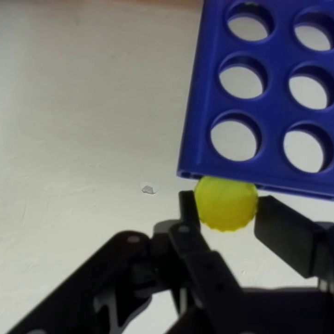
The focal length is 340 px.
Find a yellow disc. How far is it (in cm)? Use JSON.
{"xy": [225, 199], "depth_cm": 15.7}
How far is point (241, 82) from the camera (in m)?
0.405
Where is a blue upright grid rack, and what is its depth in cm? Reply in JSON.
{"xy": [276, 111], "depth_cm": 16.7}
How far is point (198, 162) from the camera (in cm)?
15.6
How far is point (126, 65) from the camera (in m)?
0.405
